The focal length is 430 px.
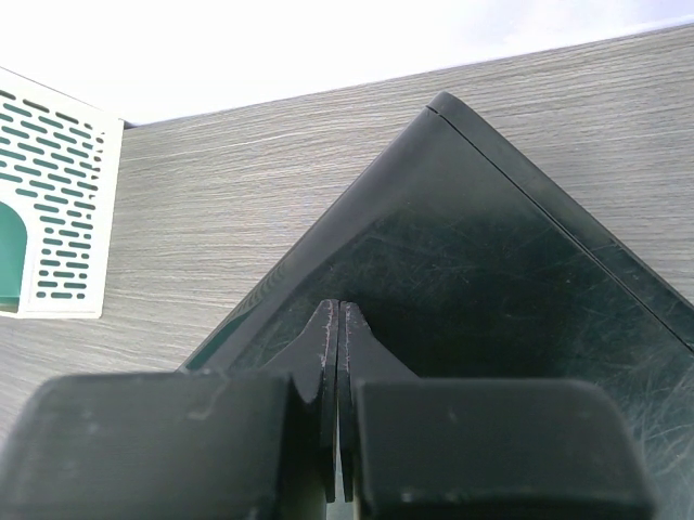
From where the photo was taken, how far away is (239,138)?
1.462ft

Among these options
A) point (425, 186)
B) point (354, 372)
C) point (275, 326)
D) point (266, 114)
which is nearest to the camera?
point (354, 372)

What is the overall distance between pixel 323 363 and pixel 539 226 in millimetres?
83

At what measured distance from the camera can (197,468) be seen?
0.100ft

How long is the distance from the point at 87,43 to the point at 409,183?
375 mm

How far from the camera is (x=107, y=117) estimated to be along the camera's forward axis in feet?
1.720

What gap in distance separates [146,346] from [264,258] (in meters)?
0.191

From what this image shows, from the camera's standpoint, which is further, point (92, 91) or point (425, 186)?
point (92, 91)

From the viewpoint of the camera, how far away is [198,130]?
476mm

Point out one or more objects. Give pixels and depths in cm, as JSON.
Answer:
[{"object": "black box", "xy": [466, 283], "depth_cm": 13.9}]

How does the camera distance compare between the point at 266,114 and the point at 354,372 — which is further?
the point at 266,114

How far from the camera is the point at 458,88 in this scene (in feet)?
1.106

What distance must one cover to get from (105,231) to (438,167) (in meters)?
0.508

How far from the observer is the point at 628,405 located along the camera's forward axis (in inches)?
4.55

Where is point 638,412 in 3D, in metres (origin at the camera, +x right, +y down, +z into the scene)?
(0.079, 0.042, 0.114)

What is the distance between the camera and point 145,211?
1.663ft

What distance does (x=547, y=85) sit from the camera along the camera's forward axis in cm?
30.5

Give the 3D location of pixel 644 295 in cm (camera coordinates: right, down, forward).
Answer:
(8.3, 1.0, 11.8)
